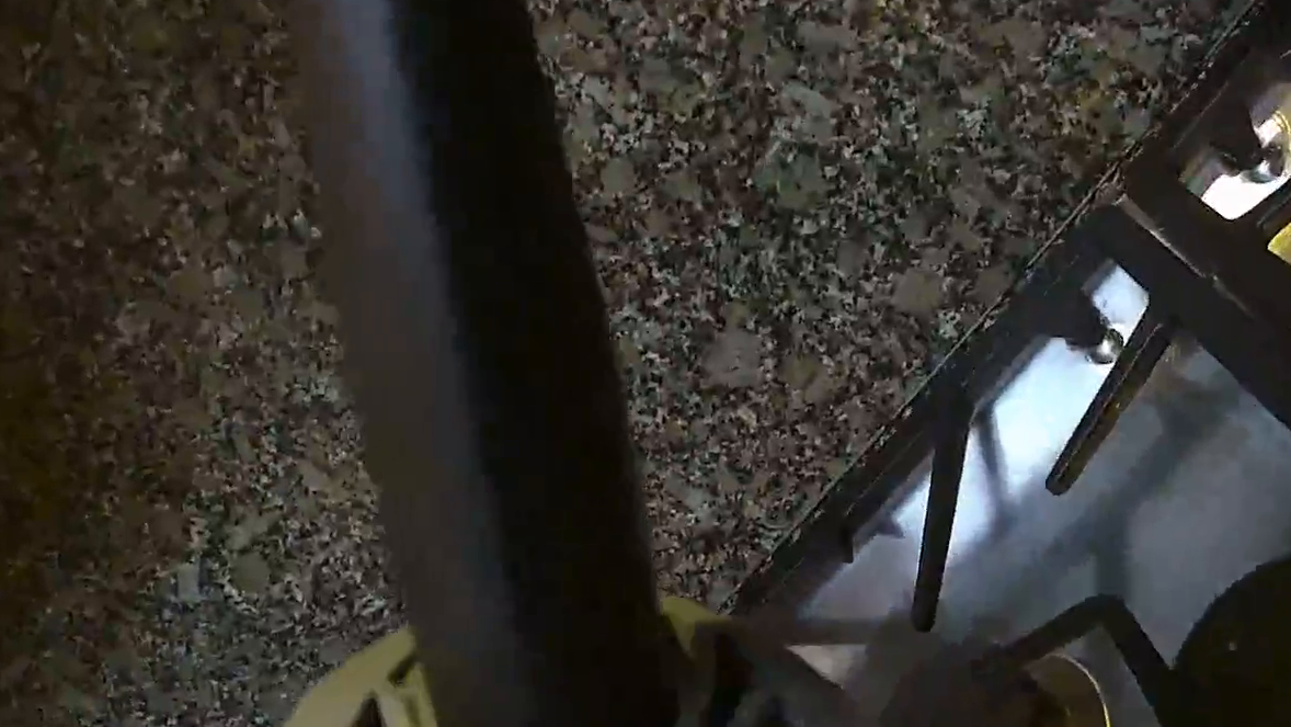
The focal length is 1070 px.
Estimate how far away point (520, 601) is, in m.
0.084
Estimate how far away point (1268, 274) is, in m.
0.284
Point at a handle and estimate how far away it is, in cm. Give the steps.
Position in the image: (458, 252)
Opposite edges: (328, 250), (570, 195)
Apparent size = √((570 − 328)² + (250 − 195)²) = 248 px
True size ≈ 2.0 cm
Distance = focal length × true size / apparent size = 1070 × 2.0 / 248 = 8.6 cm
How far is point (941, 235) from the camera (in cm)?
44.9
